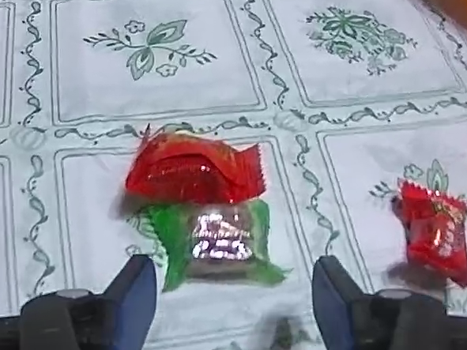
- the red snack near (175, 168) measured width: 2 centimetres
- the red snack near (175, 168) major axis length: 4 centimetres
